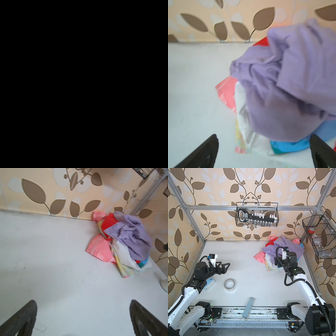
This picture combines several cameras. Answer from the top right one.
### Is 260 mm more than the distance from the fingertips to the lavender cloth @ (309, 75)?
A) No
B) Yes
B

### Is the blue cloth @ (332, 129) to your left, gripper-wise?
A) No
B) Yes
A

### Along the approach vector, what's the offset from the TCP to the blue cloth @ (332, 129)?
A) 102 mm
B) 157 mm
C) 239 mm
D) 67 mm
D

